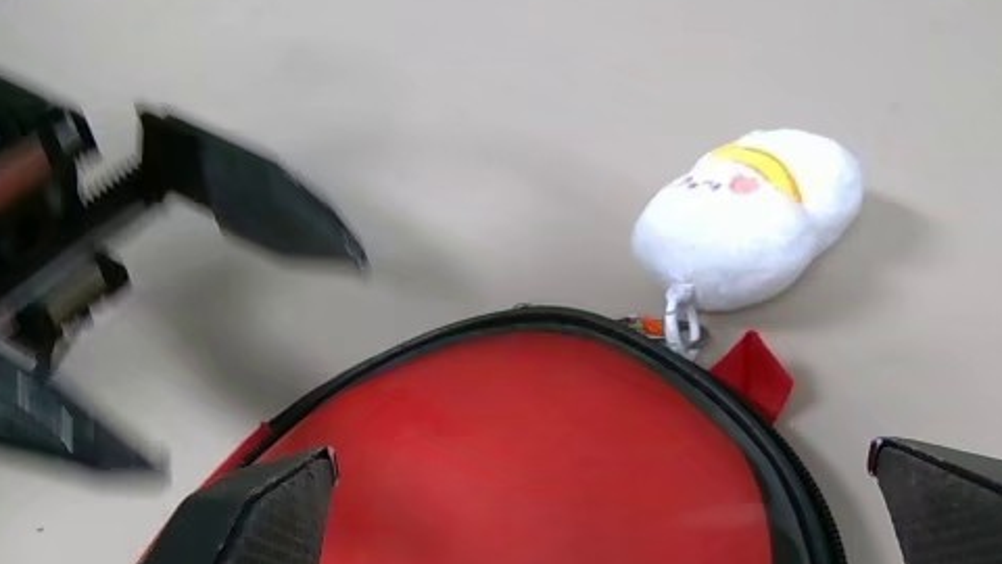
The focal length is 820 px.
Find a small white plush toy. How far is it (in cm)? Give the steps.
Pixel: (733, 230)
Opposite edges: (662, 281), (844, 150)
Span in the image = √((844 - 662)² + (281 - 150)²) = 224 px
True span ≈ 6.5 cm
Distance from the camera = focal length · true span / span in the image = 820 · 6.5 / 224 = 23.8 cm
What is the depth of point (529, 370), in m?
0.245
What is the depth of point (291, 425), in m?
0.253
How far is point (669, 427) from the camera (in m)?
0.224
